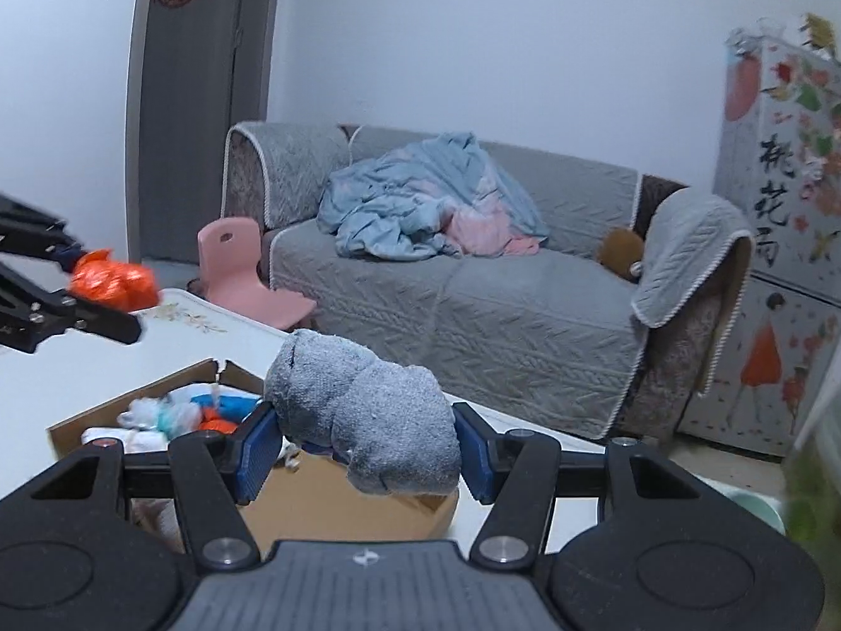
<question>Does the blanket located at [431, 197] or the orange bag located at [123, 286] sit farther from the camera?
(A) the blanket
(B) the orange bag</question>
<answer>A</answer>
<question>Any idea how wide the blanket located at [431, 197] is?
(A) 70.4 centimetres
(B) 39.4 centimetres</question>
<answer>A</answer>
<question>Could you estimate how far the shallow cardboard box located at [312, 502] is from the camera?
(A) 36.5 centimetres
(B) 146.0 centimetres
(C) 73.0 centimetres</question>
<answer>A</answer>
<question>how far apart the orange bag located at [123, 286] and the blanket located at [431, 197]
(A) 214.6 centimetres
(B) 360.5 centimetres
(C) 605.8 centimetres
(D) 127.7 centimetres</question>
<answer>D</answer>
